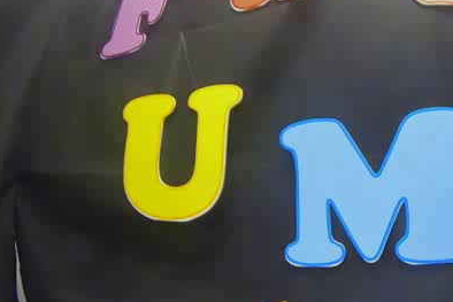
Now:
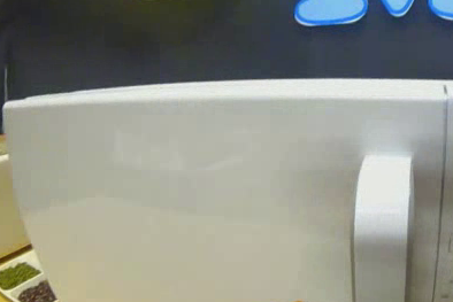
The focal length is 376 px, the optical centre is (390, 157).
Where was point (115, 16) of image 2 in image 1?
[121, 217]
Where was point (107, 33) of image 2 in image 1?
[116, 236]
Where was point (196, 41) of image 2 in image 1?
[202, 265]
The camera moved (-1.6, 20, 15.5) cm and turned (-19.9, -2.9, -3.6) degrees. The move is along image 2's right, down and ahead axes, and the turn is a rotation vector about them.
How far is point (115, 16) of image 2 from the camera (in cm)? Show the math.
Match in image 1: (121, 217)
Lens distortion: too large to triangulate
Depth: about 52.7 cm
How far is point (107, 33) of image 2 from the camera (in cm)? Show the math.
Match in image 1: (116, 236)
Lens distortion: too large to triangulate
Depth: about 53.5 cm
